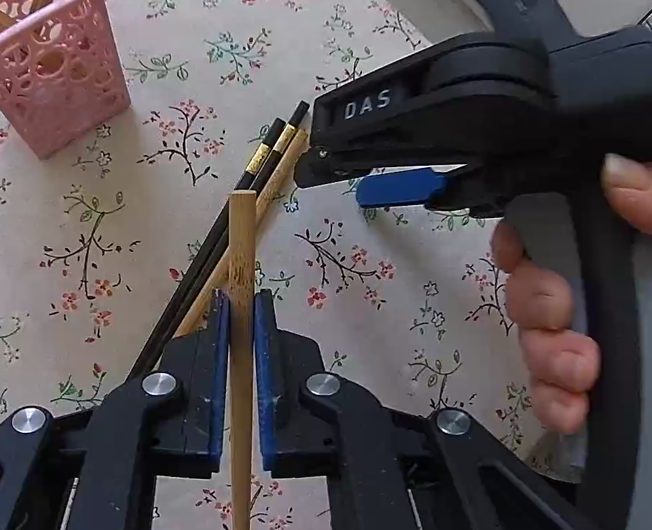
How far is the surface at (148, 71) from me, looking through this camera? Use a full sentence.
The surface at (148, 71) appears at a camera distance of 9.0 inches.
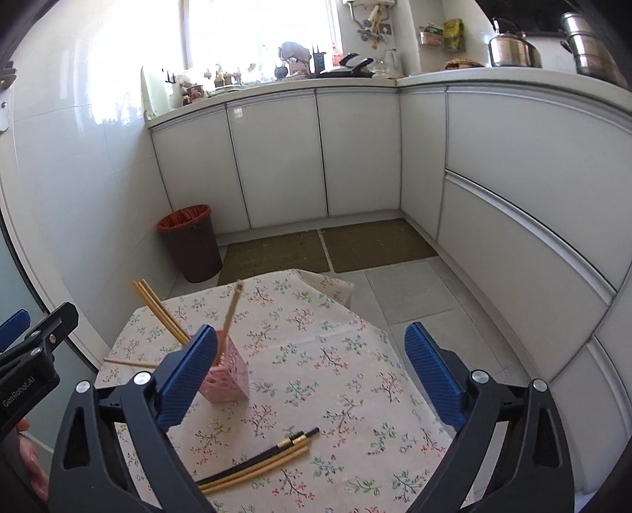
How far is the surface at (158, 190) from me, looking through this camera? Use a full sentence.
The surface at (158, 190) appears at a camera distance of 37.9 inches.
